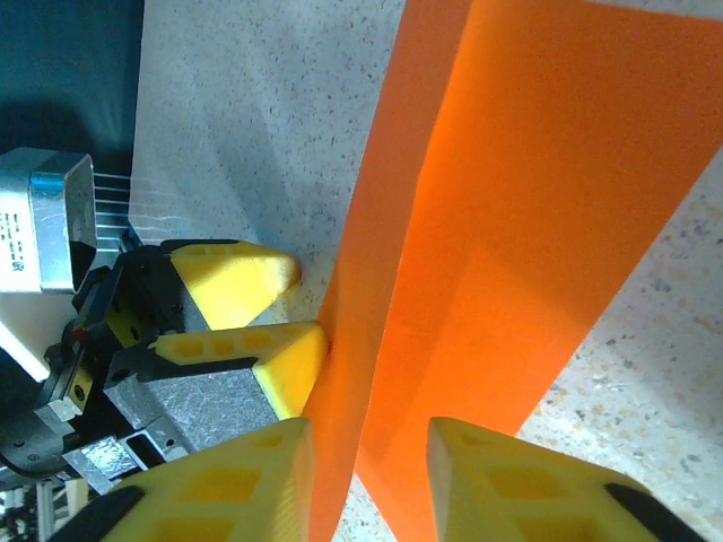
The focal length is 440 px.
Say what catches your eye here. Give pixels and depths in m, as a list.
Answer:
- paper [531, 226]: 0.130 m

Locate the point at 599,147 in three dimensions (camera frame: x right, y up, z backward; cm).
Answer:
(6.2, 3.4, -11.5)

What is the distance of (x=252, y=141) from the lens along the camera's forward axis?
0.28 meters

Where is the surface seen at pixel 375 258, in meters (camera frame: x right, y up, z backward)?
(0.005, 0.007, -0.176)

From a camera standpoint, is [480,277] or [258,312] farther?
[258,312]

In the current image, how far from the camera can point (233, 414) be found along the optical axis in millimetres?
152

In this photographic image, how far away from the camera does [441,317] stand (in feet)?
0.52

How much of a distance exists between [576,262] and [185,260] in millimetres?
177

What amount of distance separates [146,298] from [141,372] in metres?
0.09

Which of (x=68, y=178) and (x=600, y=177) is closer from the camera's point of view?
(x=600, y=177)

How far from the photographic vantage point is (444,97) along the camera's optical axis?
15.0cm

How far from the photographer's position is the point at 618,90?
4.36 inches

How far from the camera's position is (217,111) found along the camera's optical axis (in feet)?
1.09

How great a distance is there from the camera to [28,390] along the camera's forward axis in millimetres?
166

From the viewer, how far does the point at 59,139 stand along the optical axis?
1.836ft

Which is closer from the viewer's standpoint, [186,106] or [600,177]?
[600,177]

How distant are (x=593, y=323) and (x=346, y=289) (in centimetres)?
9.6

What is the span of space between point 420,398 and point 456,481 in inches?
4.06
